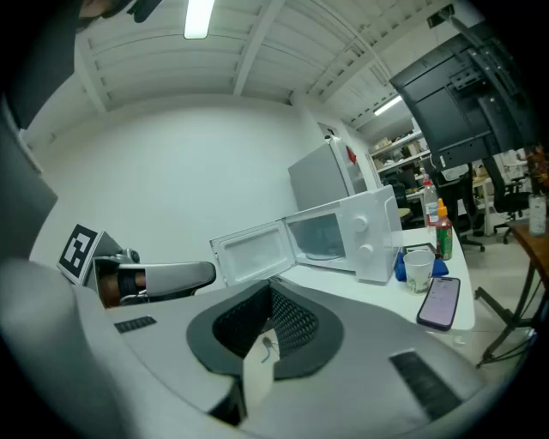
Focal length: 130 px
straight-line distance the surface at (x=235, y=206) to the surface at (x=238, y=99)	155.5 cm
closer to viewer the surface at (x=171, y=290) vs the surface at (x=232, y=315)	the surface at (x=232, y=315)
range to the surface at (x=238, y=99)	137.6 cm
